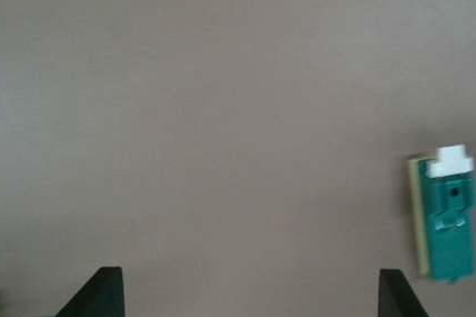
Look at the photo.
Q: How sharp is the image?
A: Rather soft and slightly blurry.
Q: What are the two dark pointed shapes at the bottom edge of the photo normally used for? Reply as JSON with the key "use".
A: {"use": "gripping and holding objects"}
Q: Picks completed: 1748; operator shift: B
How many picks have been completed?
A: 1748 picks have been completed.
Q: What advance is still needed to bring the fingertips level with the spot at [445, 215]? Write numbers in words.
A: twenty-five centimetres
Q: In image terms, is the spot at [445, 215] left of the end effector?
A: no
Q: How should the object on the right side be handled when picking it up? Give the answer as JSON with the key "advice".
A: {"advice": "Grip it gently by its long sides and avoid pressing on the parts on its top face."}
